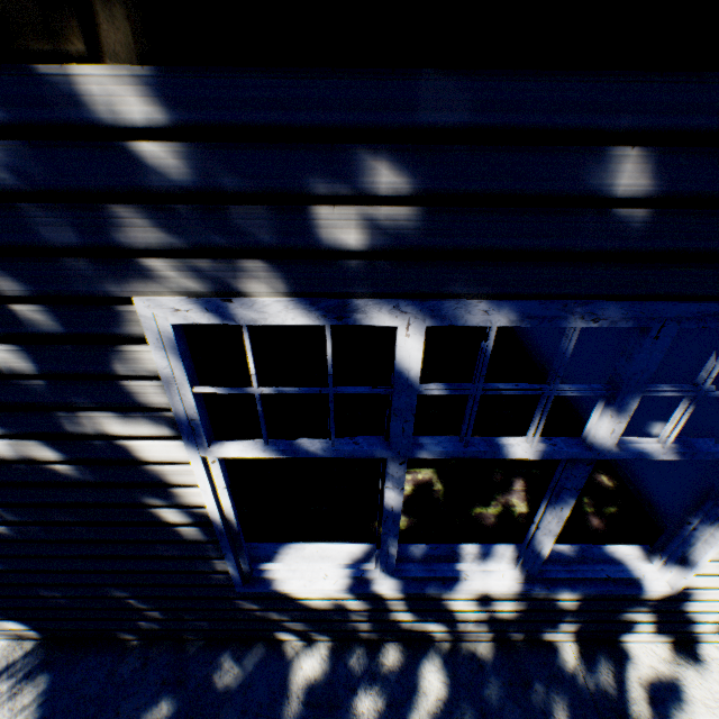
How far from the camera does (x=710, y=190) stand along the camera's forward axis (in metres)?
1.08

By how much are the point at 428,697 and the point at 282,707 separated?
3.35ft

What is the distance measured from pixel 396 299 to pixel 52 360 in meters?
1.35

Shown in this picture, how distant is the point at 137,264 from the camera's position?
1.20m

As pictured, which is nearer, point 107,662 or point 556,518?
point 556,518

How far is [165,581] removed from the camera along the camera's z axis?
231 centimetres

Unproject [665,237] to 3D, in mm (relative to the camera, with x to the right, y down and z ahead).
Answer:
(980, -390, 1151)

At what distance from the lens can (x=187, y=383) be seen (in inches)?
57.3

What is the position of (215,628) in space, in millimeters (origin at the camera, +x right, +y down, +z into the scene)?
(-1078, 2010, 2686)

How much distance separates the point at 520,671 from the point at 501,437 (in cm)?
248

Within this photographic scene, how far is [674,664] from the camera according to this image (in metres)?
2.70

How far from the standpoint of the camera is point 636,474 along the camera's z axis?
13.0 feet

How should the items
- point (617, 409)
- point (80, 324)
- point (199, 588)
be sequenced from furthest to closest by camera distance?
point (199, 588), point (617, 409), point (80, 324)

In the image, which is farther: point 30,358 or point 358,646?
point 358,646

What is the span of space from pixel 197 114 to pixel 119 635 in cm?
358

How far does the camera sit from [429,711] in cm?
247

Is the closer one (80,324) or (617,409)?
(80,324)

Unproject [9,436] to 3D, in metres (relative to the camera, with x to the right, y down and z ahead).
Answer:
(-1.58, 0.35, 1.62)

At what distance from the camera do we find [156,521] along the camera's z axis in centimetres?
197

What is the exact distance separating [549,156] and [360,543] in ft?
11.3

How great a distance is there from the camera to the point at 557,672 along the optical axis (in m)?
2.66

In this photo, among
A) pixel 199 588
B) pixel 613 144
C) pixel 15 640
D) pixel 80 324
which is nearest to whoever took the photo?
pixel 613 144

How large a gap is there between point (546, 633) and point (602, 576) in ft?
2.50
